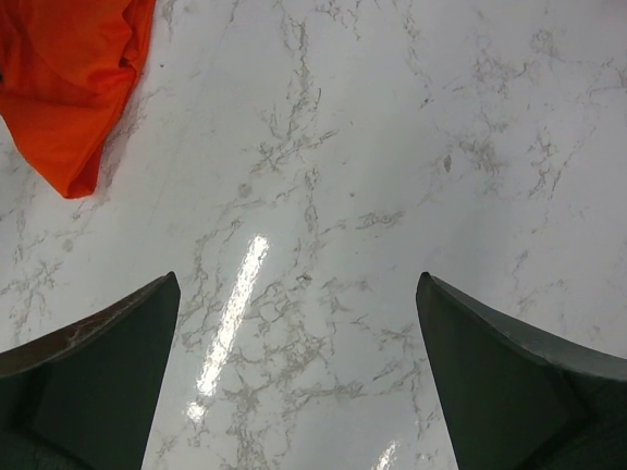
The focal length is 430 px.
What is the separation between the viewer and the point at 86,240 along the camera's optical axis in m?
0.41

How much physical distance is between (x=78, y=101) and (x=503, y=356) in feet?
1.48

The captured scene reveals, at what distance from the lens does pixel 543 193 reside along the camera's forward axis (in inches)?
12.93

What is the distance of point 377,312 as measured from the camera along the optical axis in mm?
345

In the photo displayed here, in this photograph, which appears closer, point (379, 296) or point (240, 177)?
point (379, 296)

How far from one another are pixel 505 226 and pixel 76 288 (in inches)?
15.47

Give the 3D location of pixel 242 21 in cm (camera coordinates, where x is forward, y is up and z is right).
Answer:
(40.2, 20.6, -6.9)

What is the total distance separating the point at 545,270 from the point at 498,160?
0.300 ft

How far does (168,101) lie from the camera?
16.15 inches

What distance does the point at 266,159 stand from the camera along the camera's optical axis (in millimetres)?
381

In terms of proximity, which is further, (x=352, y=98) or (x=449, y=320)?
(x=352, y=98)

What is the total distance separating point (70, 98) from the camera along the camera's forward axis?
0.41 metres

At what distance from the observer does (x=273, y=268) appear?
368 mm

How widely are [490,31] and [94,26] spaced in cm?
36.6

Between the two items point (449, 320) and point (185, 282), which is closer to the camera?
point (449, 320)

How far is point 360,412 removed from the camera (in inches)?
13.38

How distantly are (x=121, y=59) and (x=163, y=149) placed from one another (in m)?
0.10

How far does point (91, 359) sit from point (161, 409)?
32.8 centimetres

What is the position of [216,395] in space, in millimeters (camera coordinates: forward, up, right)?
(367, -139, -85)

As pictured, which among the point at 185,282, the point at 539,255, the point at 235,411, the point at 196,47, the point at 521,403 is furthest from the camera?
the point at 196,47

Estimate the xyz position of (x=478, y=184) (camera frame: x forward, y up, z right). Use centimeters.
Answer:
(33.9, 4.0, 13.0)

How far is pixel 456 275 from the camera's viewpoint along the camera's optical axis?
336 mm

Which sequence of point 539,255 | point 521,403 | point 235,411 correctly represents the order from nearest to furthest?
point 521,403, point 539,255, point 235,411
